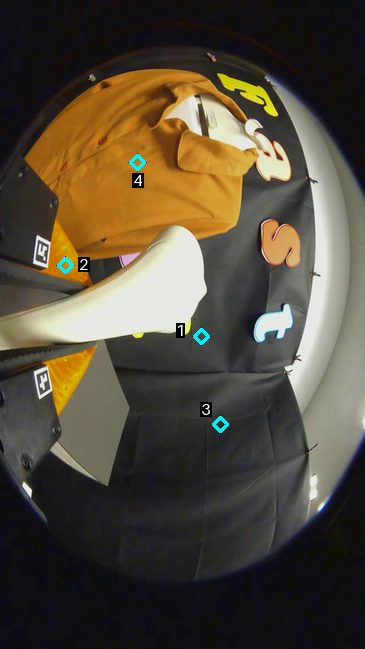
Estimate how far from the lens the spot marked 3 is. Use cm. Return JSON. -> {"estimate_cm": 83}
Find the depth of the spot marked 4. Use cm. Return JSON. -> {"estimate_cm": 18}
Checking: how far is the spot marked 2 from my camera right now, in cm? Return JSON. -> {"estimate_cm": 8}
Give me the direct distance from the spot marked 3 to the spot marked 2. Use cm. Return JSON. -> {"estimate_cm": 98}
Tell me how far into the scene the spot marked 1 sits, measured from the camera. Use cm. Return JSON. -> {"estimate_cm": 88}
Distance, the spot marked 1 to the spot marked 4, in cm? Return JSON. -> {"estimate_cm": 78}
